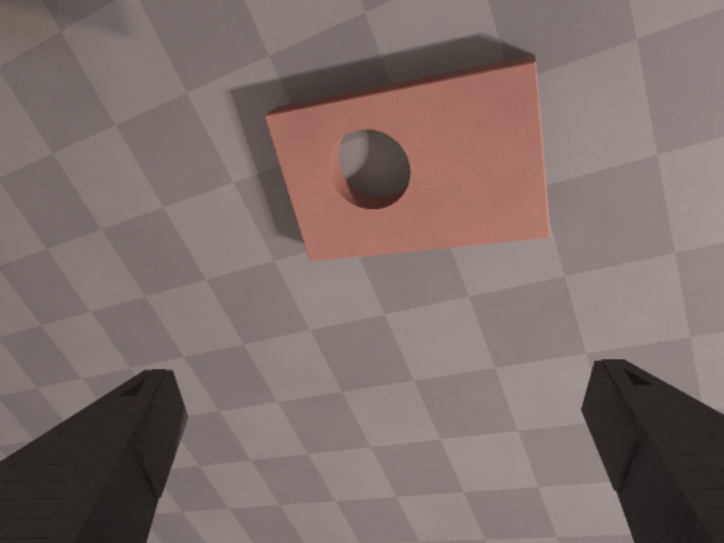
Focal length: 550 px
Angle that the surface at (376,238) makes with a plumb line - 90 deg
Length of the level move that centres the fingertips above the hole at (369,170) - 1 inch
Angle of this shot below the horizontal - 57 deg
